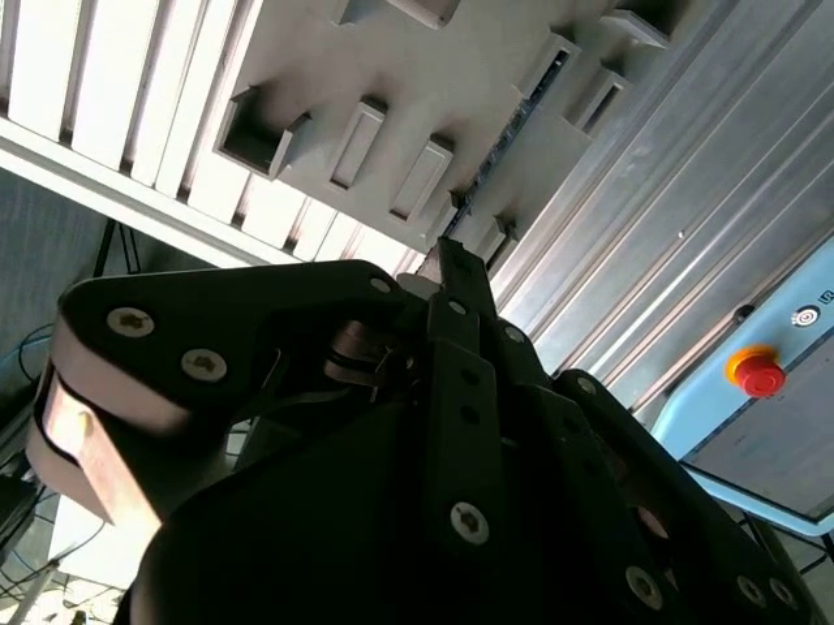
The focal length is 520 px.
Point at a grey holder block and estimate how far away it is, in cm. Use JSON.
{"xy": [258, 149], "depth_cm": 31.4}
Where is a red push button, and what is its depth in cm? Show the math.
Pixel: (760, 376)
Edges: (743, 360), (776, 393)
Size in the image = sqrt((776 - 743)^2 + (393 - 360)^2) = 47 px
Physical size: about 3.2 cm
Distance = focal length * physical size / size in the image = 520 * 3.2 / 47 = 35.4 cm
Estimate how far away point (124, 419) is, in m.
0.08
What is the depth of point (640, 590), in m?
0.07
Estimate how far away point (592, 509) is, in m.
0.08
